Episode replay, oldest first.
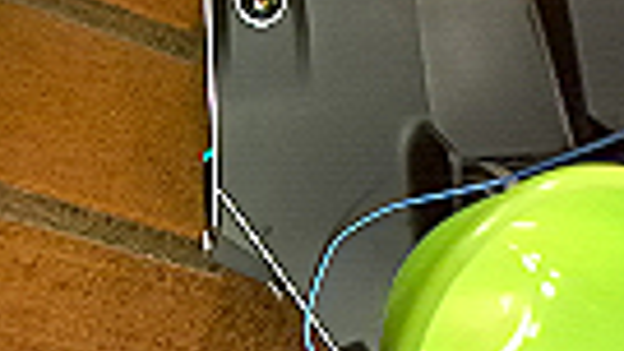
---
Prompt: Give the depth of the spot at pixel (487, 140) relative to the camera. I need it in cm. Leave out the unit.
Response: 48.3

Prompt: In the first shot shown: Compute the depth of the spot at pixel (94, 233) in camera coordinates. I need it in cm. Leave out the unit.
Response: 66.4

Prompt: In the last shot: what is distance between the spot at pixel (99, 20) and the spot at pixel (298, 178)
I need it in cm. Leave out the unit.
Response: 50.1

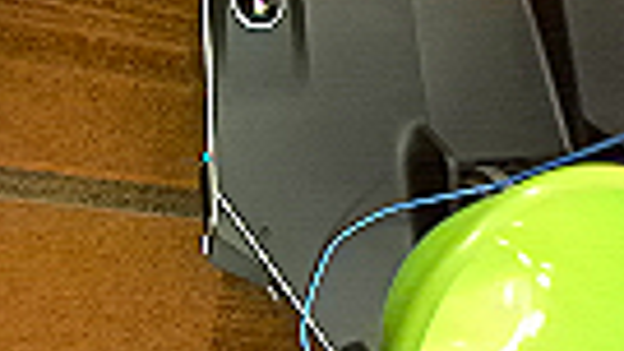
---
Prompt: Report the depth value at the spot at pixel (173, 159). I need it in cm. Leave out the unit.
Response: 70.0

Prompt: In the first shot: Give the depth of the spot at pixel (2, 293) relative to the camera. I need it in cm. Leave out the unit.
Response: 63.6

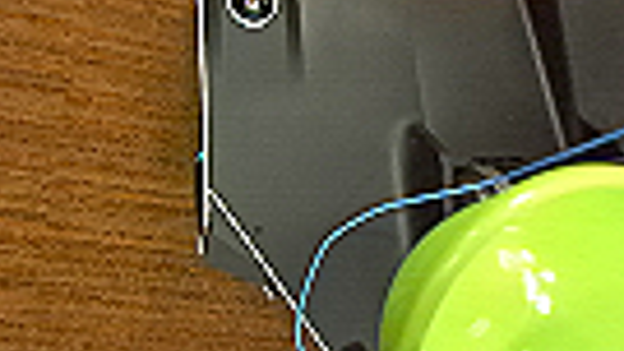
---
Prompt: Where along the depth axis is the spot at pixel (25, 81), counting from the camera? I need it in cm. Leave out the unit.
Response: 63.7

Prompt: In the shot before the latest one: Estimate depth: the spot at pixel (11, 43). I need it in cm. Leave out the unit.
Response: 67.1

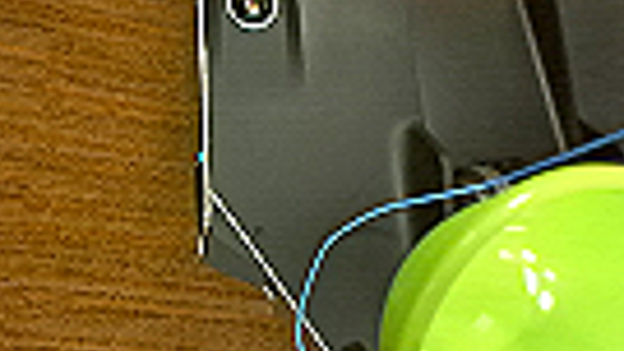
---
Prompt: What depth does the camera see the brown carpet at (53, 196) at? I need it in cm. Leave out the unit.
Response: 65.0

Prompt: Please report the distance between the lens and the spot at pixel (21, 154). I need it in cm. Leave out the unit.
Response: 65.0

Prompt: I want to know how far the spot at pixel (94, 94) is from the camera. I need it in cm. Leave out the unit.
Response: 67.5

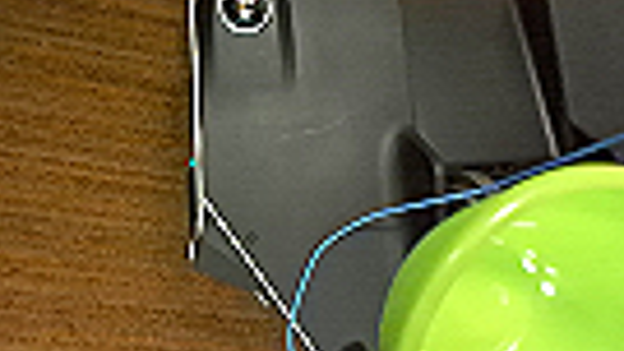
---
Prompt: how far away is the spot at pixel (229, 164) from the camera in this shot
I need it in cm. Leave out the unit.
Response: 40.8

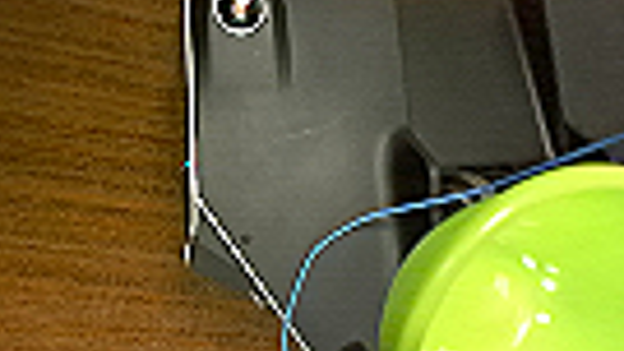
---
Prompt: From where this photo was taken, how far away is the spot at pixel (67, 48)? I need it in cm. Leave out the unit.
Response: 64.7

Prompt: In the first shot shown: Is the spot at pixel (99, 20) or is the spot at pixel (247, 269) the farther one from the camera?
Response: spot at pixel (99, 20)

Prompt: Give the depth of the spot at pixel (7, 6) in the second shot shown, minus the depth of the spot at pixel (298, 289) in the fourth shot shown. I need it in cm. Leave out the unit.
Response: 26.7

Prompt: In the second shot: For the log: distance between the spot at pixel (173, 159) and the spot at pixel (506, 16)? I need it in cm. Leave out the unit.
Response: 53.7

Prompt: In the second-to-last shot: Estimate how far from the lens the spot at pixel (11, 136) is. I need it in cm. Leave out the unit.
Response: 64.7

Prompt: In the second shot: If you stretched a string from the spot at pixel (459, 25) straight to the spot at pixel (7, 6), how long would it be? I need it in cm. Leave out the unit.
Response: 69.9

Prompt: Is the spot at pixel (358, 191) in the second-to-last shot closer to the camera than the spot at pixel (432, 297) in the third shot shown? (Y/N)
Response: N

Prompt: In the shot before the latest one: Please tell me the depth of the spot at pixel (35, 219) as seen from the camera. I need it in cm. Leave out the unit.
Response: 64.6

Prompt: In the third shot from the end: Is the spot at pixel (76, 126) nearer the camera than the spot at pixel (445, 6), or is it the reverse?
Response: spot at pixel (445, 6)

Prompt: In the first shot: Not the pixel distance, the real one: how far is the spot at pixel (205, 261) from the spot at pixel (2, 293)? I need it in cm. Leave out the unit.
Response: 31.1

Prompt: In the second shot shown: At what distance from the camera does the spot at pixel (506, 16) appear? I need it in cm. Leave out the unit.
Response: 55.2

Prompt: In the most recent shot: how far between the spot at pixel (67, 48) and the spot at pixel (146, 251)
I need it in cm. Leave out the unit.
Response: 34.2

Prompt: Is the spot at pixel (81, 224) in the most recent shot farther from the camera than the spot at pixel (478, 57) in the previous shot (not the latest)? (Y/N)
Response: Y

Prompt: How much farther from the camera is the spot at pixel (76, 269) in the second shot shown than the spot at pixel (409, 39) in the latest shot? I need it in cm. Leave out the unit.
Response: 14.7

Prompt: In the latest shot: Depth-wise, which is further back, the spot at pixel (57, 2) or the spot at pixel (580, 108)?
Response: spot at pixel (57, 2)

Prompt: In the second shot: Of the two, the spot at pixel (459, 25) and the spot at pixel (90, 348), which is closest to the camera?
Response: spot at pixel (459, 25)

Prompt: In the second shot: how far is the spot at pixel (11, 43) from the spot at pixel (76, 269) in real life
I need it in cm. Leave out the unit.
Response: 38.3

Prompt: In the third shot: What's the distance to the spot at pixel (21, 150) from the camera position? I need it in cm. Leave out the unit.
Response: 64.6

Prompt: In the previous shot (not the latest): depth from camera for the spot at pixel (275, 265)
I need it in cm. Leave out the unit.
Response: 40.0

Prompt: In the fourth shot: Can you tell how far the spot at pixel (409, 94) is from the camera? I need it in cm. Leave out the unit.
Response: 46.4

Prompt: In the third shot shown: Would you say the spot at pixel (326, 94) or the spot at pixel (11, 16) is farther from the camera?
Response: spot at pixel (11, 16)

